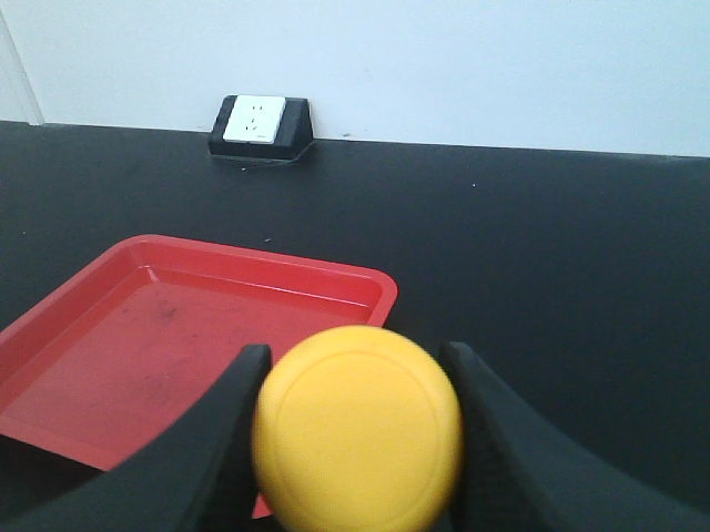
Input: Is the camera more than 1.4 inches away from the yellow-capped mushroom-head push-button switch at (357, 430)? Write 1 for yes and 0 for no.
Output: 1
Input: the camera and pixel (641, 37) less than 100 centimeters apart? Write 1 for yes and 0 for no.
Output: 1
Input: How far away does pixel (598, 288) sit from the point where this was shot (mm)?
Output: 539 millimeters from the camera.
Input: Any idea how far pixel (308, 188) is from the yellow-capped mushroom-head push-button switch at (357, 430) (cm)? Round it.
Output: Close to 69 centimeters.
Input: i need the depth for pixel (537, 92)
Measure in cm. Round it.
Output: Roughly 77 centimeters from the viewpoint.
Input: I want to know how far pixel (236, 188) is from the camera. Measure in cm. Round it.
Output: Estimated at 78 centimeters.
